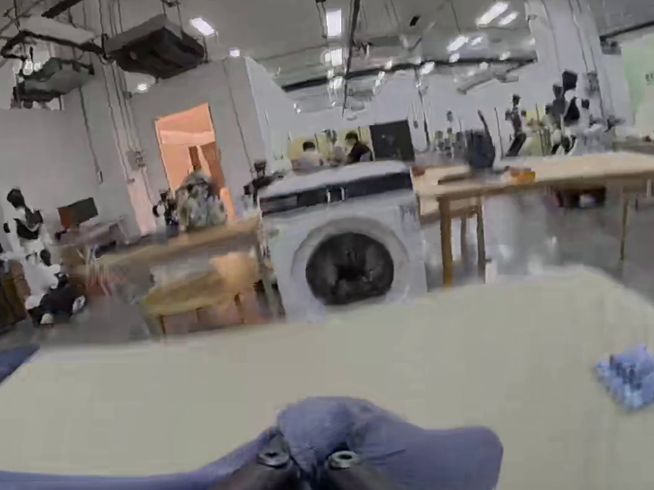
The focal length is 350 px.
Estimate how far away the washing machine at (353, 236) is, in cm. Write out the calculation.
Physical size ≈ 58.5 cm
Edge pixels: (269, 252), (418, 224)
Apparent size = sqrt((418 - 269)^2 + (252 - 224)^2) = 152 px
Depth = focal length * physical size / apparent size = 350 * 58.5 / 152 = 134.7 cm
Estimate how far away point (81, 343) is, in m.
2.588
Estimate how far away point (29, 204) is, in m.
4.099
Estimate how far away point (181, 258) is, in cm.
149.1
